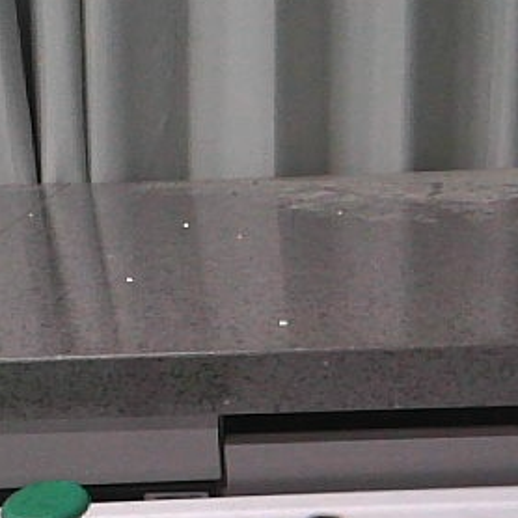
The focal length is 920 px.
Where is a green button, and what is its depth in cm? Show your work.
Location: (43, 509)
Endpoints: (2, 508), (86, 508)
Size in the image = 86 − 2 = 84 px
Real size ≈ 3.8 cm
Depth = focal length × real size ÷ size in the image = 920 × 3.8 ÷ 84 = 41.6 cm
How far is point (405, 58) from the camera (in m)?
1.08
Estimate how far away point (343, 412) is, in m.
0.57
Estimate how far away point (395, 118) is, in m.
1.10
